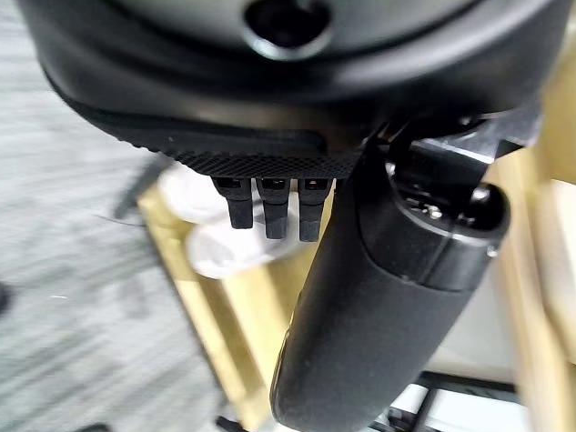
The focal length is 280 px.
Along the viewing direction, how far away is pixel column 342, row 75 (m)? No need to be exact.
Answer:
0.04 metres
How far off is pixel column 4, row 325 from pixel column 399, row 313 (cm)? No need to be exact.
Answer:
67 centimetres
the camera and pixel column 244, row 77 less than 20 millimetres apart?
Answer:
no
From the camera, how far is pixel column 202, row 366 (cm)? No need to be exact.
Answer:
66 centimetres
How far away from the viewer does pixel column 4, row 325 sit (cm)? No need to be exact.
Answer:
47 centimetres
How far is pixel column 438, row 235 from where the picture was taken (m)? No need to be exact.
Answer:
0.05 metres
